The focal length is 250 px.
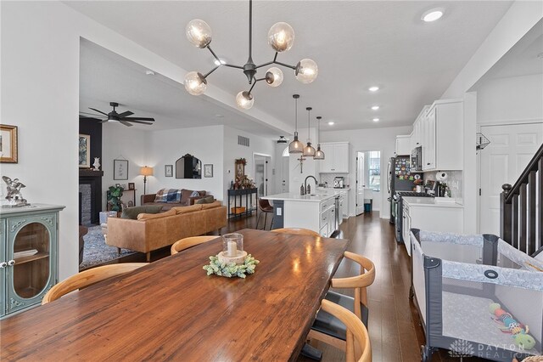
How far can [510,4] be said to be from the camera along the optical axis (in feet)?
7.13

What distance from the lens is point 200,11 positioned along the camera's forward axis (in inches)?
90.1

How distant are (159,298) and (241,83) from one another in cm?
367

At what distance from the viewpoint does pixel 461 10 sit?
226 cm

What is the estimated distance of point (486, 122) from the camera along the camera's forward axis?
357cm

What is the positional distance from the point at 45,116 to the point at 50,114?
4 centimetres

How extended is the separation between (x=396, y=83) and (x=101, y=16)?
397 cm

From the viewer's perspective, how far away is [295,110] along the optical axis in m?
5.65

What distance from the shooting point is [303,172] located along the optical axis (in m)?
7.48

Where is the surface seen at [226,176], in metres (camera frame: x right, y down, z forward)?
(-1.38, -0.14, 7.75)

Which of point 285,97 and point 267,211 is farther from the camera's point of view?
point 267,211

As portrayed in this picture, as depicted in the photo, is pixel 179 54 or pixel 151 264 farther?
pixel 179 54

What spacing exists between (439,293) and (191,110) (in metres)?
5.62

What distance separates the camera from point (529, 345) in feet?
5.11

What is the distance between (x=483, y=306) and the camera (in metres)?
1.86

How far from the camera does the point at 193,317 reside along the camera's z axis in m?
0.96

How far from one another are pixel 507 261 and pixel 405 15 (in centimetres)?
228

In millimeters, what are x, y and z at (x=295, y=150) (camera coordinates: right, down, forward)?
(425, -529, 4477)

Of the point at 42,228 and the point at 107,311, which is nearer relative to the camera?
the point at 107,311

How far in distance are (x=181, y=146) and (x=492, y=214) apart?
306 inches

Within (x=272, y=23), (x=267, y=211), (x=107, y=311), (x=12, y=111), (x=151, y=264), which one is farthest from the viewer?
(x=267, y=211)

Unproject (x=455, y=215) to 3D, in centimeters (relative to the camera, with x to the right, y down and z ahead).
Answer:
(246, 46, 341)

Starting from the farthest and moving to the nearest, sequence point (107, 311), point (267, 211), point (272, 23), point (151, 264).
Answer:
point (267, 211) → point (272, 23) → point (151, 264) → point (107, 311)
